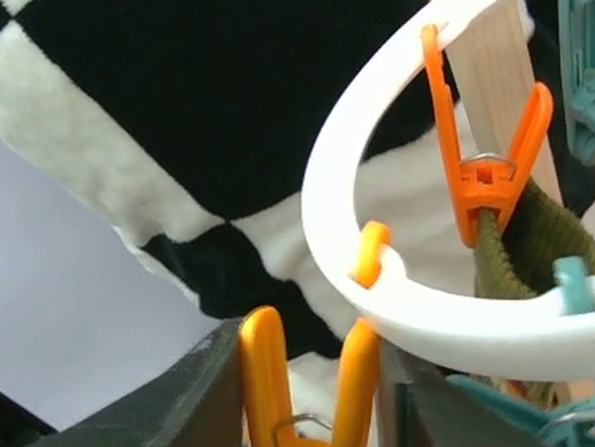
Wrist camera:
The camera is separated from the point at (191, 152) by 0.342 meters.
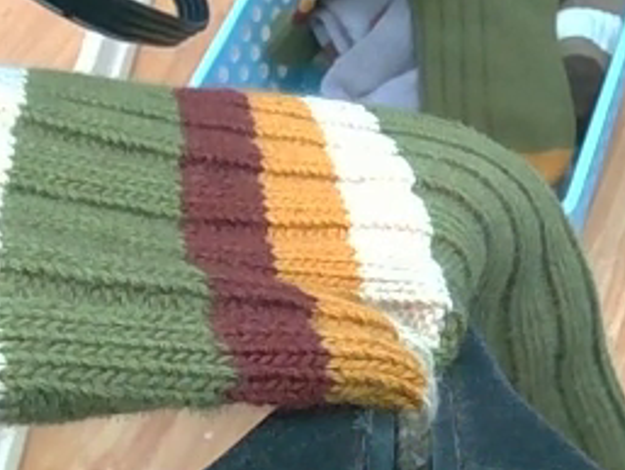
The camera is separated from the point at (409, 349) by 0.108 meters.
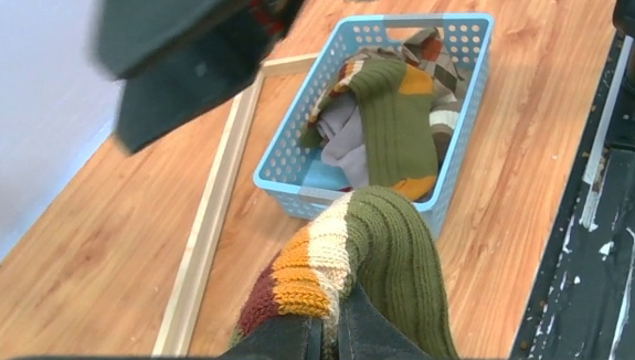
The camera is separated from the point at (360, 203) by 0.142 meters.
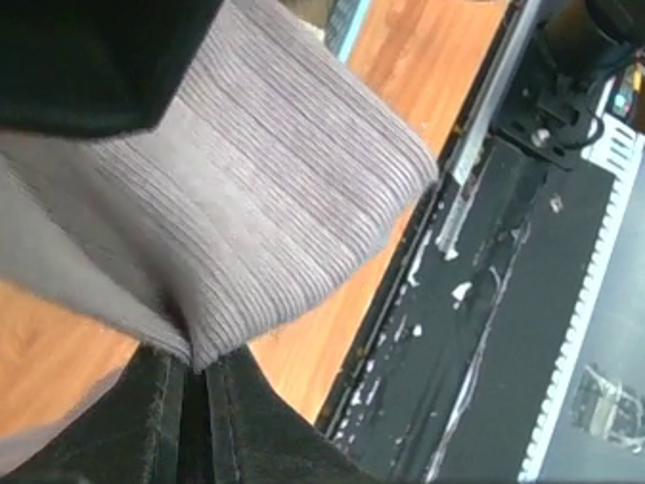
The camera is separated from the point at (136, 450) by 0.084 meters.
